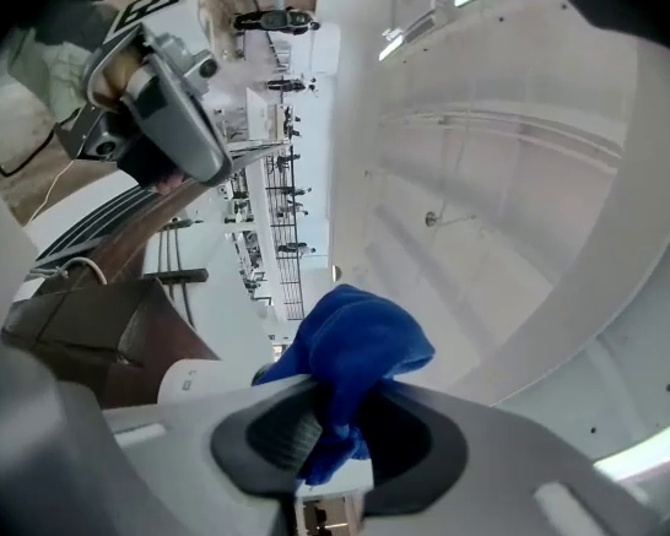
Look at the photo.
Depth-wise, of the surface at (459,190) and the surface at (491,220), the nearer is the surface at (491,220).
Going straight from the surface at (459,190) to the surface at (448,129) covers 1.16 m.
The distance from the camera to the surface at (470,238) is 2.31 m.
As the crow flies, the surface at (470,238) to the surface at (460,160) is 1.22 m.
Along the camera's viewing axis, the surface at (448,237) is 2.77 m out.
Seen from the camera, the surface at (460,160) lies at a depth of 2.29 m.
